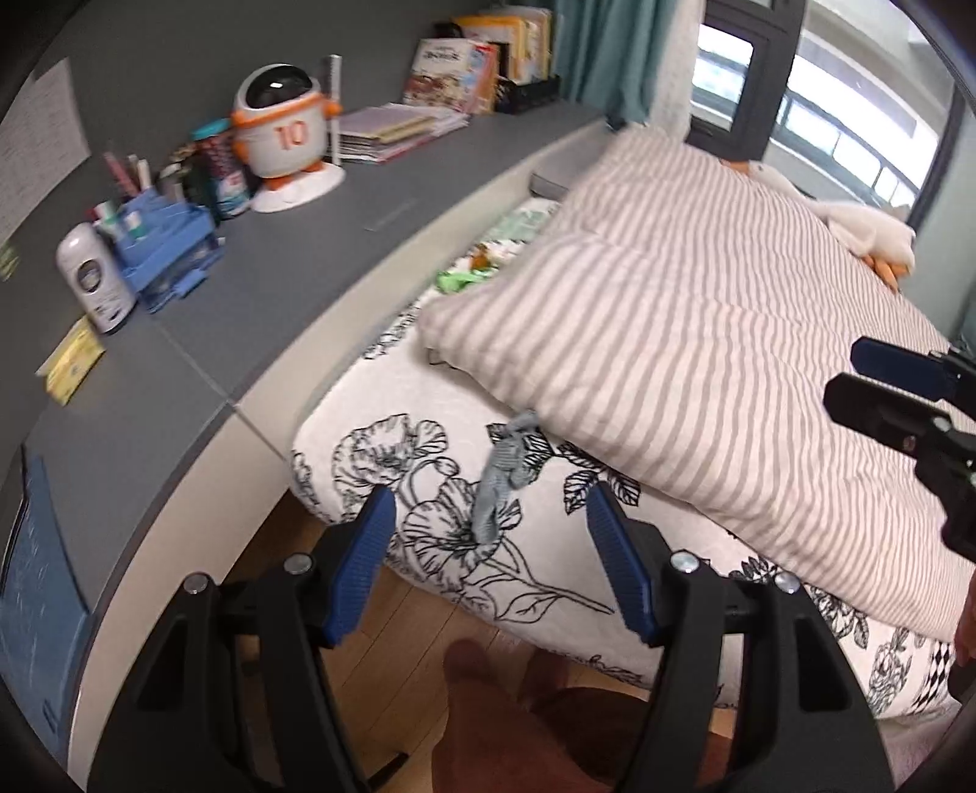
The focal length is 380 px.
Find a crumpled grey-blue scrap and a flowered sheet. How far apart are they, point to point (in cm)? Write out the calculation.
Crumpled grey-blue scrap: at (504, 473), depth ≈ 36.8 cm
Flowered sheet: at (440, 531), depth ≈ 34.4 cm
Gap across the image ≈ 8.3 cm
Depth gap = 36.8 − 34.4 = 2.4 cm
Straight-line distance = √(gap across the image² + depth gap²) = √(8.3² + 2.4²) = 8.6 cm
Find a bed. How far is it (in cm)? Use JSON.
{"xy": [427, 391], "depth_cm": 41.7}
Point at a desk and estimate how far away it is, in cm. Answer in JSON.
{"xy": [293, 263], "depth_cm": 40.7}
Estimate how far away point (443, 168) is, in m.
0.557
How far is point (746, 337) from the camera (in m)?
0.429
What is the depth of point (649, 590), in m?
0.069
